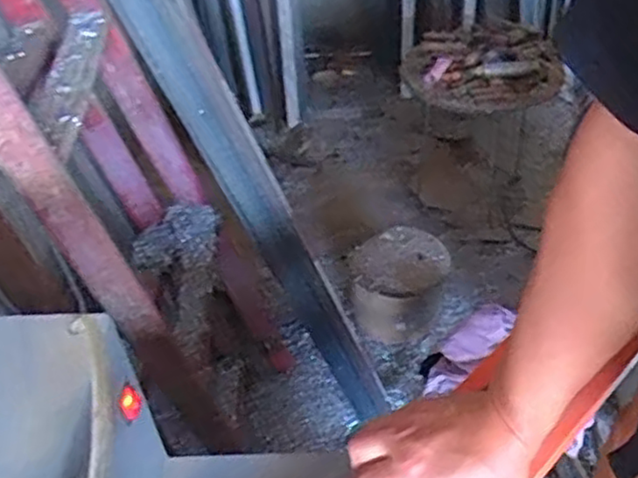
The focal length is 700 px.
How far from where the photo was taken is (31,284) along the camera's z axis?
87.6cm

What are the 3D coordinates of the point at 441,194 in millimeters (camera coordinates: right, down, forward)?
(416, -147, 2317)

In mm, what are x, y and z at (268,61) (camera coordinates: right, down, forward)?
(-187, -692, 2825)

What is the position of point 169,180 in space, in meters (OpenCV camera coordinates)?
(-0.265, -0.103, 1.307)

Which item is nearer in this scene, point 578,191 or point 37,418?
point 578,191

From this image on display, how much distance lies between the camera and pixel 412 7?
2701 mm

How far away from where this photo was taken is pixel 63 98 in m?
0.96

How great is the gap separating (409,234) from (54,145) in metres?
1.11

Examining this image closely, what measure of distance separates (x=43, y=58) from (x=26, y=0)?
0.279ft

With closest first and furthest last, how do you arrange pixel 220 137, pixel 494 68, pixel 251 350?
1. pixel 220 137
2. pixel 251 350
3. pixel 494 68

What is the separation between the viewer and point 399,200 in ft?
7.55

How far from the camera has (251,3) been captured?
2818 mm

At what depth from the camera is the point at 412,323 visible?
1.77 metres

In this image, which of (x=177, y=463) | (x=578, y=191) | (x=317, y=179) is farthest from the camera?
(x=317, y=179)

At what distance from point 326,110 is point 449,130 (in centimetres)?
56.3

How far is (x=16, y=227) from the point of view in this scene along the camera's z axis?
84.6cm

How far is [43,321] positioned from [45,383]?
0.197 feet

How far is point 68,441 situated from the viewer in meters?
0.45

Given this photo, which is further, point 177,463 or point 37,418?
point 177,463

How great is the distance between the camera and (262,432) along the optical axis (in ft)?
5.23

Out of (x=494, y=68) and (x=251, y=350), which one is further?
(x=494, y=68)

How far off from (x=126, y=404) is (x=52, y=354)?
0.08m

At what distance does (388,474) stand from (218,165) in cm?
66.5
